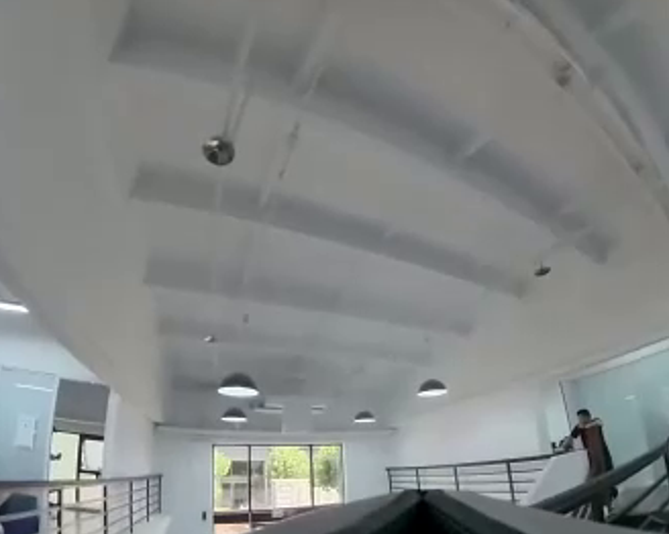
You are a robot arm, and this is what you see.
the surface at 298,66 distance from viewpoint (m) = 2.27
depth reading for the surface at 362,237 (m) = 3.81
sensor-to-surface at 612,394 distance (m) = 3.77
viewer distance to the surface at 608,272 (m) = 3.44
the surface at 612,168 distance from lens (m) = 2.42
